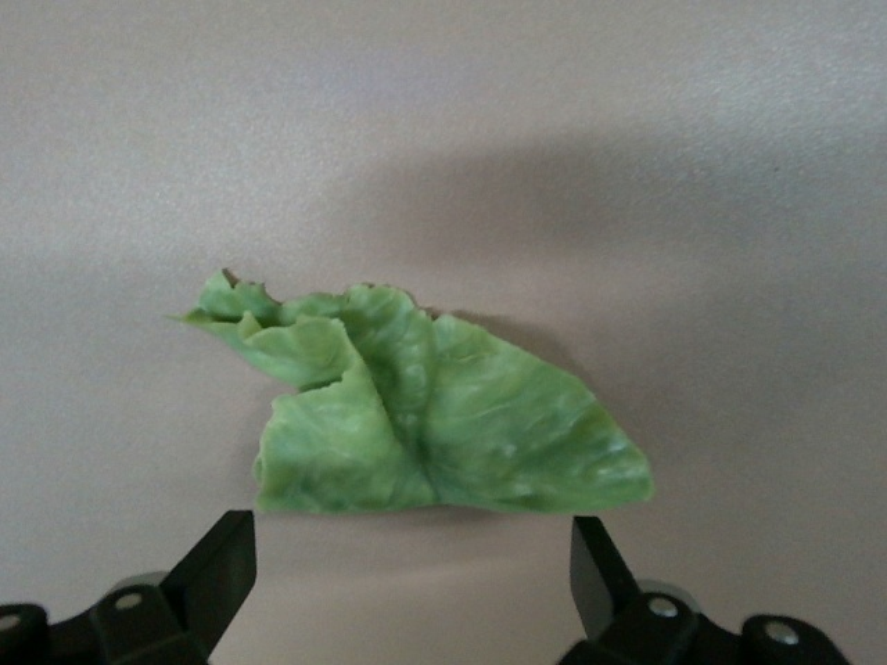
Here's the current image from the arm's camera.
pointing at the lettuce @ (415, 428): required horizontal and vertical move right 1 millimeter, up 36 millimeters
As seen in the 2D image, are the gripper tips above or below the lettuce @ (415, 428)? below
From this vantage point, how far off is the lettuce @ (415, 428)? about 160 millimeters
